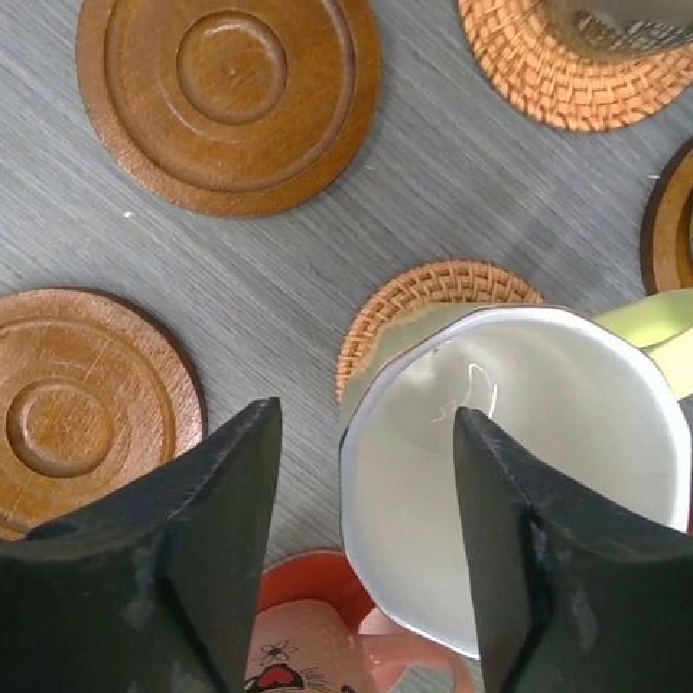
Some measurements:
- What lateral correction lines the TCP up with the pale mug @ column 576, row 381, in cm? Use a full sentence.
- The lateral offset of the pale mug @ column 576, row 381 from the gripper fingertips is 5.5 cm right.
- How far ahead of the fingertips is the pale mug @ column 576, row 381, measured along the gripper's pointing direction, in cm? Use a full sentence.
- Along the tool axis, the pale mug @ column 576, row 381 sits beyond the tool tip by 1.4 cm.
